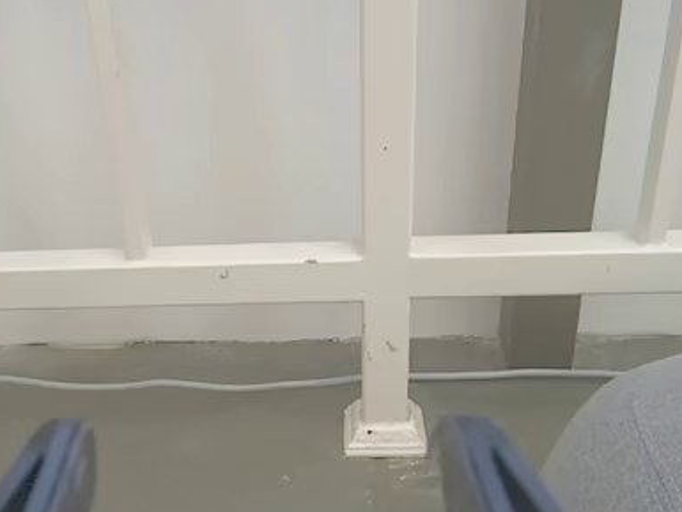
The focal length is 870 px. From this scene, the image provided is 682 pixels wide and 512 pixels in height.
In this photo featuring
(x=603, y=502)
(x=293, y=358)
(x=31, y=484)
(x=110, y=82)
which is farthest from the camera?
(x=293, y=358)

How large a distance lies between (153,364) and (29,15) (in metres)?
0.38

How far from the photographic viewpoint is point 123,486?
0.72 m

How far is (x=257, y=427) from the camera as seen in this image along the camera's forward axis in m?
0.81

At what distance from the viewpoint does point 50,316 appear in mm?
981

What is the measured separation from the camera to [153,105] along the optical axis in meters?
0.91

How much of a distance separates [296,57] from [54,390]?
0.42 meters

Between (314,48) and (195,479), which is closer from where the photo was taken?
(195,479)

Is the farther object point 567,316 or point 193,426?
point 567,316

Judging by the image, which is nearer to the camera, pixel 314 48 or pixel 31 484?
pixel 31 484

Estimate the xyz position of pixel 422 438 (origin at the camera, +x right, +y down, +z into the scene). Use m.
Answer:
(0.072, 0.163, 0.774)

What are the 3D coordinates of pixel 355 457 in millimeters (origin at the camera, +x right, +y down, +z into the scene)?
(13, 179, 762)

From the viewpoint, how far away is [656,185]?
0.69m

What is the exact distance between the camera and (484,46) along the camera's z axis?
0.90 meters

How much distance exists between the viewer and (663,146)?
26.71 inches

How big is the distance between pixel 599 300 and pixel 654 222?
0.26 metres

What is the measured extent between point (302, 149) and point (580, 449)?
1.887 feet

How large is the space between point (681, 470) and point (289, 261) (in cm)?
40.1

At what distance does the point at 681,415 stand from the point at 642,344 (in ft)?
1.93

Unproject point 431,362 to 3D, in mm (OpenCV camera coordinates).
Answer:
(95, 115, 942)

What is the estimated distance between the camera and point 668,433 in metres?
0.38

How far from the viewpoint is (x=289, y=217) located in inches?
38.11

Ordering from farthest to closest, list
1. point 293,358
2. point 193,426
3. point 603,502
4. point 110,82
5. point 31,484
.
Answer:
point 293,358
point 193,426
point 110,82
point 603,502
point 31,484
